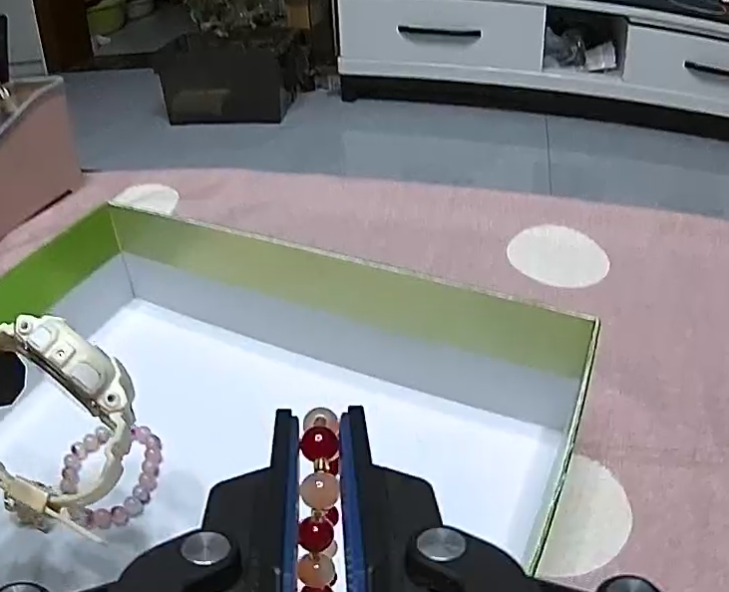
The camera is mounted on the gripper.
### dist the surface at [598, 362] to the surface at [344, 62]?
The surface at [344, 62] lies at a distance from the surface at [598, 362] of about 161.5 centimetres.

### How much distance separates the camera from the surface at [327, 164]?
The surface at [327, 164] sits 151.0 centimetres from the camera.

### Estimate how far the surface at [92, 228] lies from the surface at [364, 220] in the physical scene.
The actual distance between the surface at [364, 220] and the surface at [92, 228] is close to 19.6 centimetres.

